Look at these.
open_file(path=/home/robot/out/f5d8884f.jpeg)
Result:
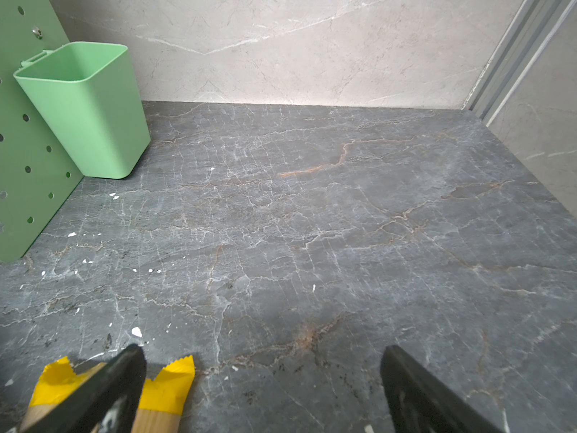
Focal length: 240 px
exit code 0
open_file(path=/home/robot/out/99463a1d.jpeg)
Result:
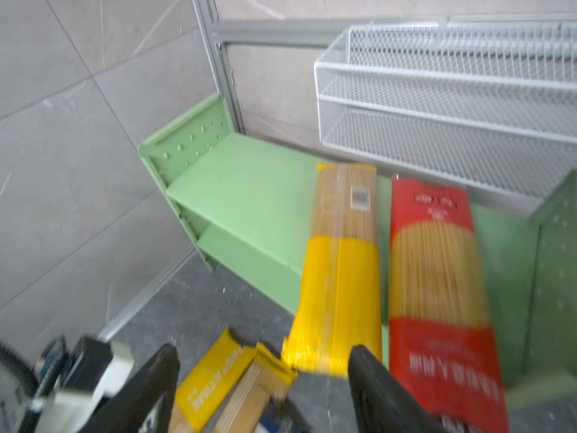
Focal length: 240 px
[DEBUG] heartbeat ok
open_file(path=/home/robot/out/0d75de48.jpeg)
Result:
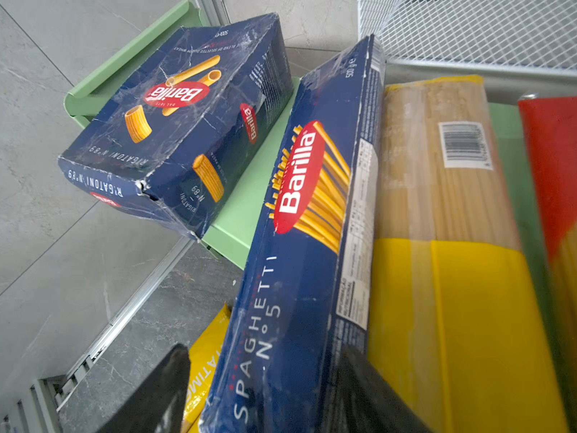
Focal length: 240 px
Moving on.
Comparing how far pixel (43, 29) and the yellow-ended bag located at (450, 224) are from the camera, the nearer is the yellow-ended bag located at (450, 224).
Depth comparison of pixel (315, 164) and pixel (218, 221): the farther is pixel (218, 221).
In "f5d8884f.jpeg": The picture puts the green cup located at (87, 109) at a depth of 19.4 centimeters.
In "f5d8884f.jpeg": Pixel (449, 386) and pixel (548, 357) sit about 7.6 centimeters from each other.
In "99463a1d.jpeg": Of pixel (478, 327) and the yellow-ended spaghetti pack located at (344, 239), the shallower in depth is pixel (478, 327).
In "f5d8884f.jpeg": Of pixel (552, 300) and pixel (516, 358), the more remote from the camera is pixel (552, 300).
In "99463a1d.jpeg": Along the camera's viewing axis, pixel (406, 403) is 6.9 centimeters out.
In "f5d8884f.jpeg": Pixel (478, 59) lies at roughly 39.8 centimeters from the camera.
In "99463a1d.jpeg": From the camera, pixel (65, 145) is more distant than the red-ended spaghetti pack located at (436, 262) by 15.6 centimeters.
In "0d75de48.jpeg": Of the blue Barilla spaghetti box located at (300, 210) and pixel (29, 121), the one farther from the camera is pixel (29, 121).
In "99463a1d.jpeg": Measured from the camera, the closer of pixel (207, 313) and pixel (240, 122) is pixel (207, 313).
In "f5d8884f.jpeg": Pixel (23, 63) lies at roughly 19.1 centimeters from the camera.
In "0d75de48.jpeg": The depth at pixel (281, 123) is 25.4 centimeters.
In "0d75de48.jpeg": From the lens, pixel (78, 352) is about 49.3 centimeters away.
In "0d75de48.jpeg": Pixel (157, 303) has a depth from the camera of 48.3 centimeters.
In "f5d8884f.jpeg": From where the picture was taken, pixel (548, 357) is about 18.0 centimeters away.
